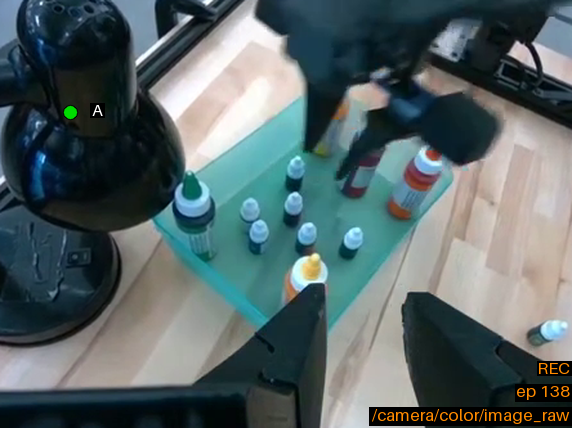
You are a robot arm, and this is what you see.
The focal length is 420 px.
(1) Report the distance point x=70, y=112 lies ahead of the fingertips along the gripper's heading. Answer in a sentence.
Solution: It's 16.0 centimetres.
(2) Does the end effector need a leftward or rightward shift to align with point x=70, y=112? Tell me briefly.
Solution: From what I can see, left.
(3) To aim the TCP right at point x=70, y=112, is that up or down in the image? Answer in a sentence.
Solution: The gripper should go up.
